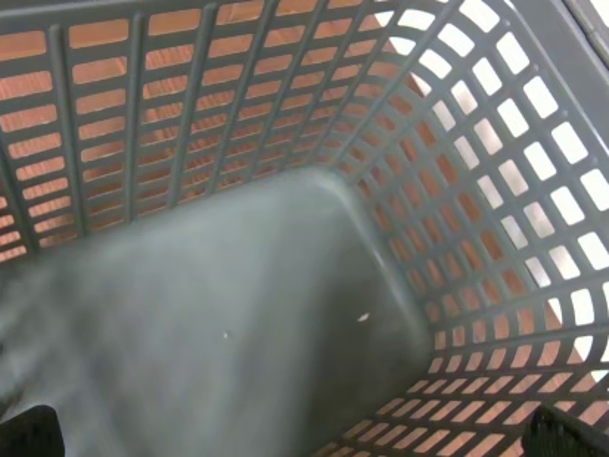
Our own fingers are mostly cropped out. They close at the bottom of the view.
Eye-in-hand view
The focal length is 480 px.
**What forward advance puts the fingertips level with the grey basket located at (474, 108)?
A) 14 centimeters
B) 30 centimeters**
B

**Tell me whether the hand should shift up or down, as the wrist camera sees it, to point at the grey basket.
A) down
B) up**
B

**left or right of the gripper, the grey basket?
A) left
B) right**
B

